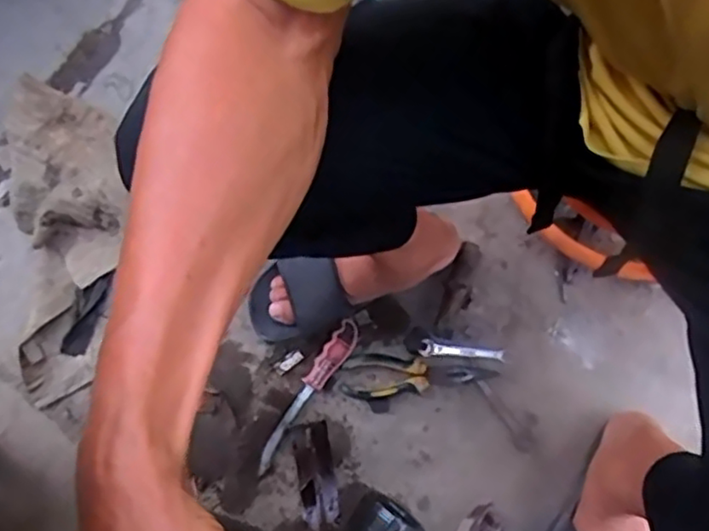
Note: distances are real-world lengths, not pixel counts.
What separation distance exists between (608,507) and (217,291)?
555 millimetres

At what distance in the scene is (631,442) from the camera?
721mm

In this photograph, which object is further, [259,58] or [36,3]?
[36,3]

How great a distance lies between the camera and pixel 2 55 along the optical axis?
99.3 cm

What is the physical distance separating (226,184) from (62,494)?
0.69 metres

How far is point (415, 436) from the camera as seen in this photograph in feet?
2.70

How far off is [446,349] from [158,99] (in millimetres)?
584

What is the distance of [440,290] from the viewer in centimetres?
86.9

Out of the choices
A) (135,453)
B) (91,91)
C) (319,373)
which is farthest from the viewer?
(91,91)

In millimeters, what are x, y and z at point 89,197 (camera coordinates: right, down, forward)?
(-333, -85, 845)

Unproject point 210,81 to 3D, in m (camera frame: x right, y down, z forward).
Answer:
(-0.069, -0.088, 0.319)

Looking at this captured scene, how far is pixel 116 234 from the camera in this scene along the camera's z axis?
0.88 m

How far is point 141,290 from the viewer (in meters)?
0.30

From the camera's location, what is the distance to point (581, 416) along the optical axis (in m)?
0.82

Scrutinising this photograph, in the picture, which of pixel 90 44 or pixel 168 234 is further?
pixel 90 44

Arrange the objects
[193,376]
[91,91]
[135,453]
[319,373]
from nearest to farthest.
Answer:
[135,453], [193,376], [319,373], [91,91]

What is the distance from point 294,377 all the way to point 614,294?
16.92 inches

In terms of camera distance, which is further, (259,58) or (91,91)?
(91,91)

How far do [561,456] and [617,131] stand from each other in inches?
18.21

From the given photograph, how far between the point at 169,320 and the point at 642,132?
363 mm

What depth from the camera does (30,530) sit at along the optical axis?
0.81m

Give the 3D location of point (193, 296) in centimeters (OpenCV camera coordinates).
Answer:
(-7.5, 1.5, 31.1)

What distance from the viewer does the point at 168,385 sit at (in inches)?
11.73
